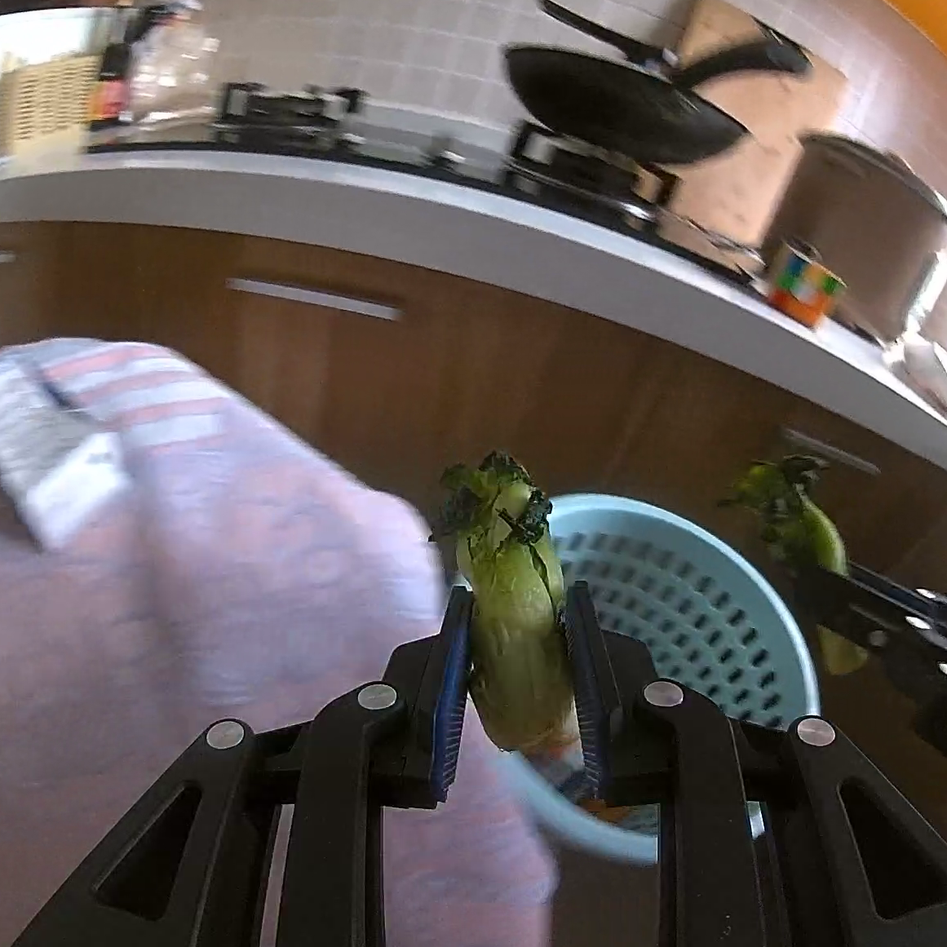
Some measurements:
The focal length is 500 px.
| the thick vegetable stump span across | 2.1 cm |
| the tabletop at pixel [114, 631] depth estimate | 14.5 cm |
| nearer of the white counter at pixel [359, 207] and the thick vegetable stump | the thick vegetable stump |
